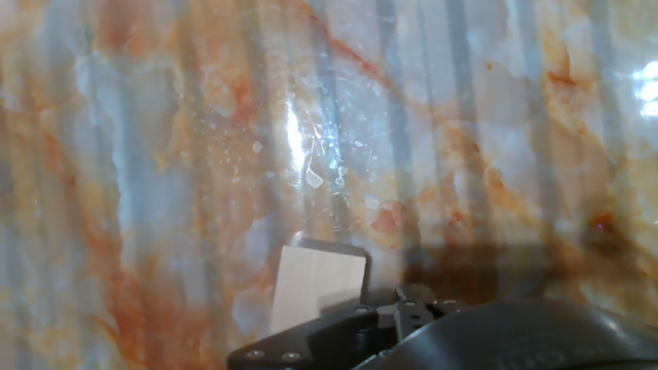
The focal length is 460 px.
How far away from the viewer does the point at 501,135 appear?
0.31m

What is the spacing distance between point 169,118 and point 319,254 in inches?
5.69

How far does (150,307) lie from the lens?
1.039ft

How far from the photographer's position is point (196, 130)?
316mm

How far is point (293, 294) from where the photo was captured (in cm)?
26.2

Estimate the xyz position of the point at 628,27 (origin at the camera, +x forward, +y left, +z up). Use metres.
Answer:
(0.301, -0.189, 0.103)

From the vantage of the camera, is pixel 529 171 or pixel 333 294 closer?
pixel 333 294

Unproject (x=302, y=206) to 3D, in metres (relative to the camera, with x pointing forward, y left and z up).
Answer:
(0.312, 0.022, -0.013)

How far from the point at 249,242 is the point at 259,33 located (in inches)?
5.55

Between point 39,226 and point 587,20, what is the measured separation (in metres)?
0.39

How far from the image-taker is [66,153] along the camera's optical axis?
1.051 feet

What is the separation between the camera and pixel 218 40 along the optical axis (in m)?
0.32

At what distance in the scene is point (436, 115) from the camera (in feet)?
1.01

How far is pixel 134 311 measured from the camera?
31.7 centimetres

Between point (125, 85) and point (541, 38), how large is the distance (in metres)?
0.28

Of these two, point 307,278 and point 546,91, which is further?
point 546,91

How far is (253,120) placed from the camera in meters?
0.31

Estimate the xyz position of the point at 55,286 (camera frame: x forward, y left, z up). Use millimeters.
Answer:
(319, 192, -68)

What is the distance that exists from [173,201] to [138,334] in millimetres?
93

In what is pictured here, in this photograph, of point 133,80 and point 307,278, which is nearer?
point 307,278

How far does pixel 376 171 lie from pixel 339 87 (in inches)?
2.40
